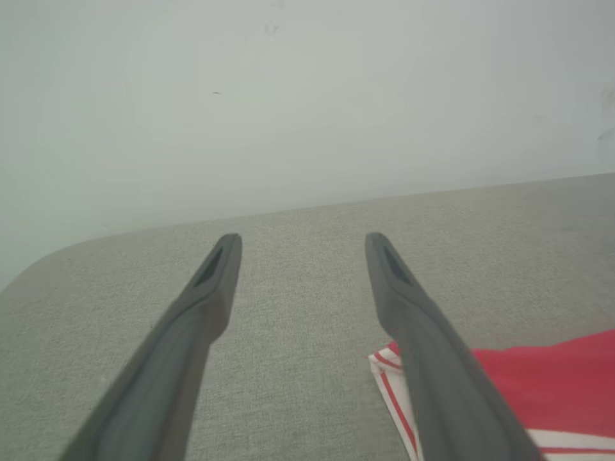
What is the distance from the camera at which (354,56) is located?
0.527 meters

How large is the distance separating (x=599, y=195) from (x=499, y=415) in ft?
1.903

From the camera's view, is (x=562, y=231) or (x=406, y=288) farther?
(x=562, y=231)

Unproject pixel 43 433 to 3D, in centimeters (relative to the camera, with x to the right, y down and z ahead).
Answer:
(-19.0, 14.7, 22.6)

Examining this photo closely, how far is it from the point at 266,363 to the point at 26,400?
19.3 centimetres

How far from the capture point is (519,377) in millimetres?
234

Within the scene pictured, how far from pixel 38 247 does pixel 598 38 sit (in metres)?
1.194

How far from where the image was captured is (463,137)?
0.634 meters

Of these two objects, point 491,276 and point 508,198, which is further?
point 508,198

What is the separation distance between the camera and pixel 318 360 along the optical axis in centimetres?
25.4

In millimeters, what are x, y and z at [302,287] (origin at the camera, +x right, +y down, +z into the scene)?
(-5, 57, 326)

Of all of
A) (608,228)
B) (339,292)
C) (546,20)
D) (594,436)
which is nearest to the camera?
(594,436)

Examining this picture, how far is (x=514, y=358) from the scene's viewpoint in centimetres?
24.1

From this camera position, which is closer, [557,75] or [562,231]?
[562,231]

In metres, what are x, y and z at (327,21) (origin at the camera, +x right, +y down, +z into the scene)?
(0.033, -0.341, 0.496)

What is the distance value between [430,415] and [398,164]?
24.82 inches

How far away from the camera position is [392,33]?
51.6cm

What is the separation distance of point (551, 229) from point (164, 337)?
0.457 meters

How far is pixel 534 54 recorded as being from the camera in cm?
56.3

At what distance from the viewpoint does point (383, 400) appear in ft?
0.736

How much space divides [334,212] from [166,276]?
0.237 meters

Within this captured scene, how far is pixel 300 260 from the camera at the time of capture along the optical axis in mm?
365

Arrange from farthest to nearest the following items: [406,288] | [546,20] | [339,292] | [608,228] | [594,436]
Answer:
[546,20]
[608,228]
[339,292]
[594,436]
[406,288]
